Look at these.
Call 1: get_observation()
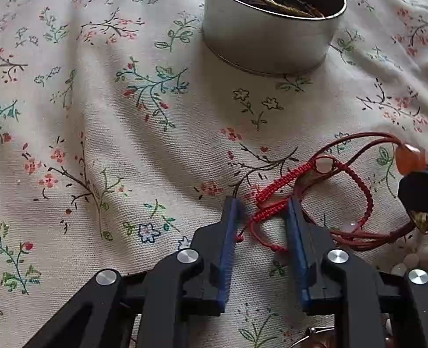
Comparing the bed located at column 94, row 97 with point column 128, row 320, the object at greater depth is the bed located at column 94, row 97.
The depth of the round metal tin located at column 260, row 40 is 6in.
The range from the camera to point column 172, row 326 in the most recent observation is 2in.
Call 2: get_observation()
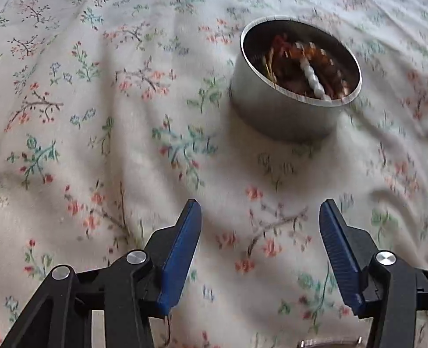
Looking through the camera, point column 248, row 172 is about 7in away.
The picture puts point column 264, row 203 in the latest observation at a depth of 7in.
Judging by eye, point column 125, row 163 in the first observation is 5in from the camera.
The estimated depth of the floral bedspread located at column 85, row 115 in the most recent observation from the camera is 8in.
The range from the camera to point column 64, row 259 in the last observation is 6in.
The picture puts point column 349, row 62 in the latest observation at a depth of 7in.
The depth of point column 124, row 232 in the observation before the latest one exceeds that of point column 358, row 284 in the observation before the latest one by 2in.
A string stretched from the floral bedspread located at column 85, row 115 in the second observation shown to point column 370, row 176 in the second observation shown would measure 9in.
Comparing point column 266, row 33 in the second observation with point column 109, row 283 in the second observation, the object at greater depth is point column 266, row 33 in the second observation.
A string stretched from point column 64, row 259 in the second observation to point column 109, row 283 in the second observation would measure 4in.
